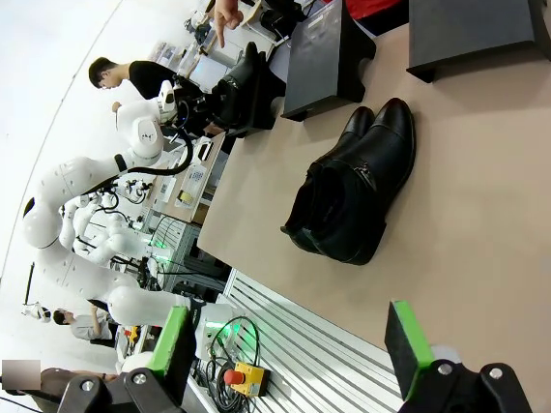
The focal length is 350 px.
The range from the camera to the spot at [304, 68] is 74.7 cm.
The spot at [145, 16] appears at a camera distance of 409.1 cm.
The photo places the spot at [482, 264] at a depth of 33.1 cm.
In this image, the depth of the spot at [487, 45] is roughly 33.8 cm.
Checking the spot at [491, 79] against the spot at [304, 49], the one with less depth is the spot at [491, 79].
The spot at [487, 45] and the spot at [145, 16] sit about 491.2 cm from each other.
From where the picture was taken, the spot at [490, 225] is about 34.0 cm away.
